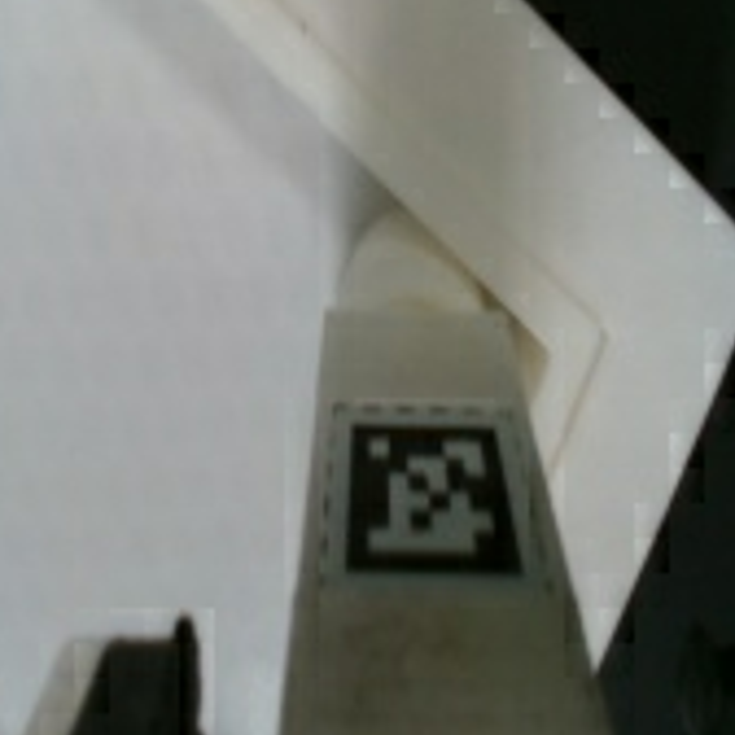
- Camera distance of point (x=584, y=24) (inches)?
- The camera is 5.5 inches from point (x=584, y=24).
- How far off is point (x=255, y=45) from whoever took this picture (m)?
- The depth is 0.120 metres.
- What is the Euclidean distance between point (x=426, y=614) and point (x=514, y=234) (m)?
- I'd say 0.059 metres.
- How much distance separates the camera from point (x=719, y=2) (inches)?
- It's roughly 5.4 inches from the lens.
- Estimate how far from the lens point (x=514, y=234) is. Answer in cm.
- Somewhere near 12.4 centimetres.
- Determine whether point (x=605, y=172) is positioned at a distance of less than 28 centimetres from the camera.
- yes
